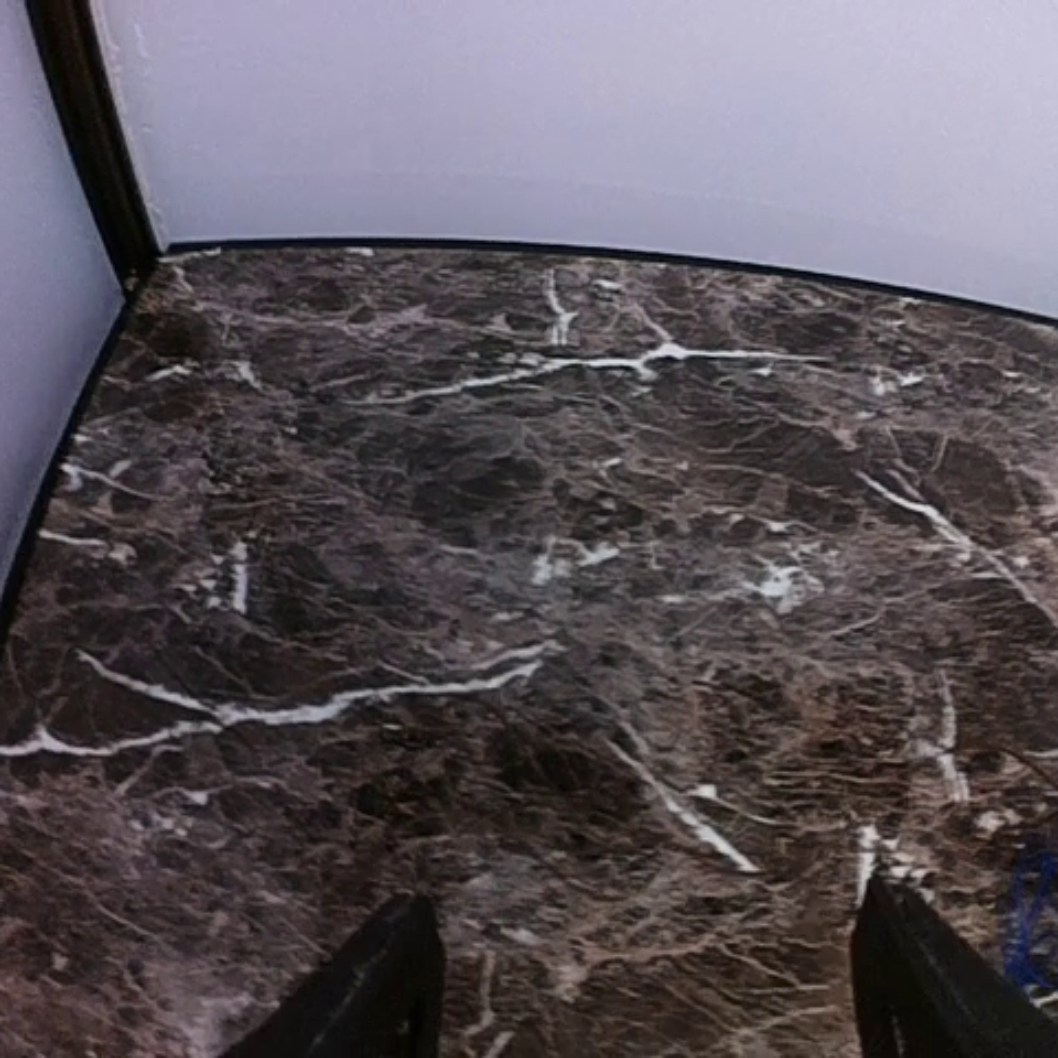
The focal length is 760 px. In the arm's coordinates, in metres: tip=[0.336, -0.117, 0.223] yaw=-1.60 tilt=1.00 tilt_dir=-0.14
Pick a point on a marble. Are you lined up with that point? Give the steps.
Marble: at (602, 605)
Going straight down, the gripper lands at: (556, 955)
Error right in the picture ≈ 0.017 m
Error up in the picture ≈ 0.159 m
Picture right, in the arm's axes = (cos(yaw), sin(yaw)) = (cos(-1.60), sin(-1.60)) = (-0.029, -1.000)
Picture up, in the arm's axes = (-sin(yaw), cos(yaw)) = (1.000, -0.029)
Move = error right × picture right + error up × picture up = 0.017 × (-0.029, -1.000) + 0.159 × (1.000, -0.029) = (0.159, -0.022) m
Goal = tip + move = (0.336, -0.117) + (0.159, -0.022) = (0.495, -0.139) m
Length of the move = √(0.159² + (-0.022)²) = 0.161 m
Lined up (within 0.02 m)? 0.161 ≥ 0.02, so no
